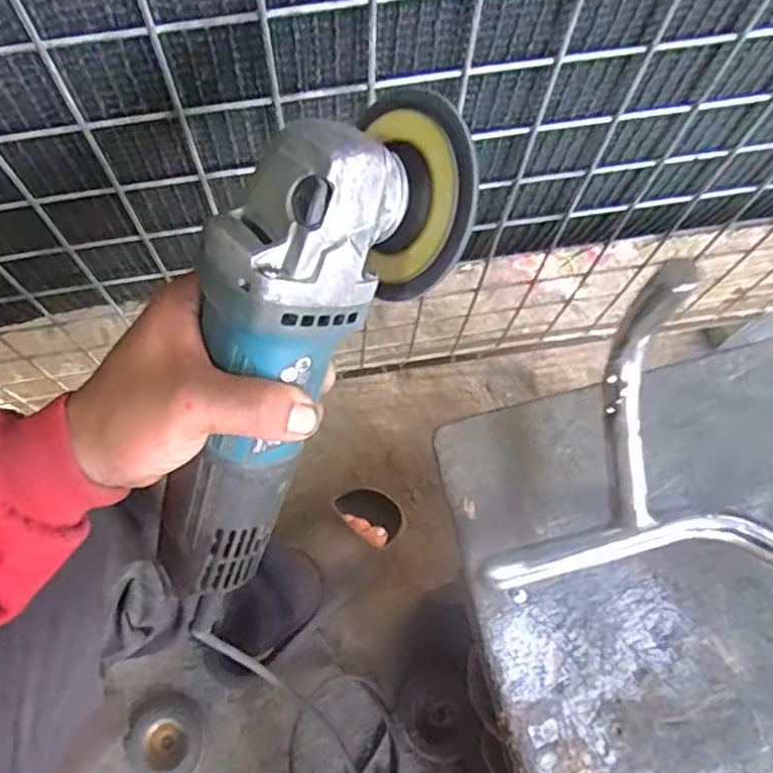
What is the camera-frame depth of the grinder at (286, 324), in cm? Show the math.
Edges: (453, 105), (159, 559)
Actual size across the view ≈ 24.6 cm
Size in pixels = √((453 − 159)² + (559 − 105)²) = 541 px
Focal length ≈ 660 px
Distance from the camera = focal length × actual size ÷ size in pixels = 660 × 24.6 ÷ 541 = 30.0 cm
